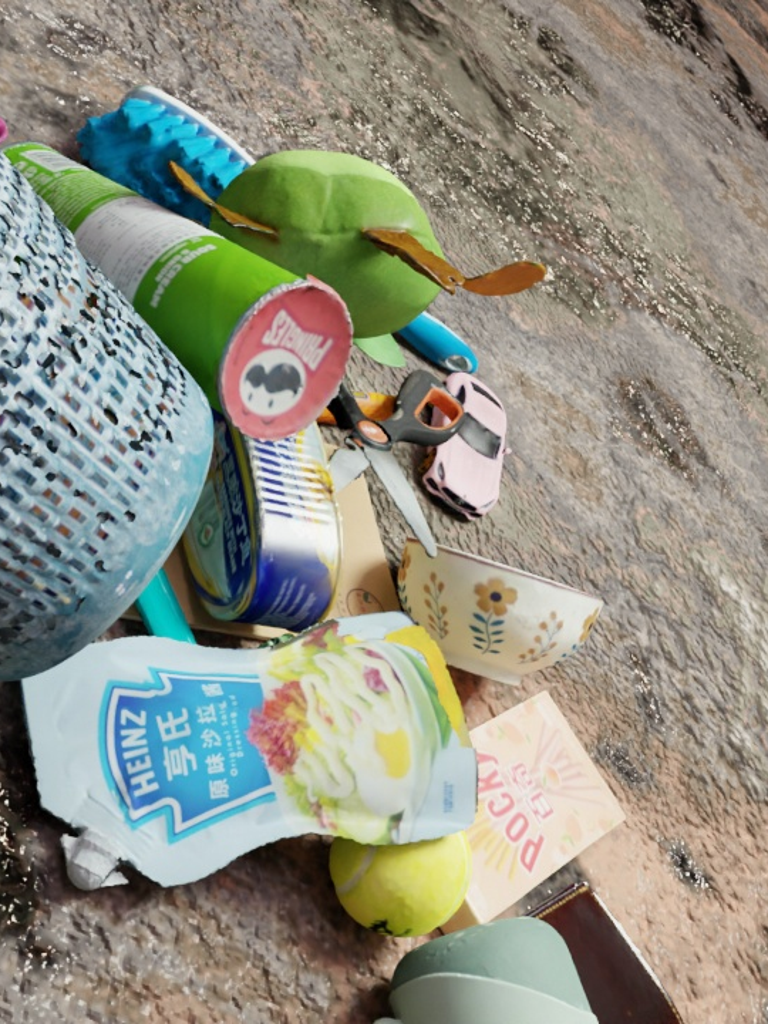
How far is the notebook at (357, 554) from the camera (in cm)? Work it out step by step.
Opposite edges: (176, 598), (383, 543)
Physical size parallel to the image plane: about 11.6 cm
Size in the image = sqrt((383 - 176)^2 + (598 - 543)^2) = 214 px
Focal length: about 1310 px
Depth = focal length * physical size / size in the image = 1310 * 11.6 / 214 = 71.0 cm
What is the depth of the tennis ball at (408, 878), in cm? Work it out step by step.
Opposite edges: (329, 872), (471, 872)
Physical size parallel to the image plane: about 6.5 cm
Size in the image = 471 - 329 = 142 px
Depth = focal length * physical size / size in the image = 1310 * 6.5 / 142 = 60.0 cm
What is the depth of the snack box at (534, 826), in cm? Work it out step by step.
Opposite edges: (443, 930), (624, 813)
Physical size parallel to the image plane: about 11.4 cm
Size in the image = sqrt((624 - 443)^2 + (930 - 813)^2) = 216 px
Depth = focal length * physical size / size in the image = 1310 * 11.4 / 216 = 69.1 cm
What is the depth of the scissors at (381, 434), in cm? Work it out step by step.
Opposite edges: (427, 371), (428, 557)
Physical size parallel to the image plane: about 10.8 cm
Size in the image = sqrt((428 - 427)^2 + (557 - 371)^2) = 186 px
Depth = focal length * physical size / size in the image = 1310 * 10.8 / 186 = 76.1 cm
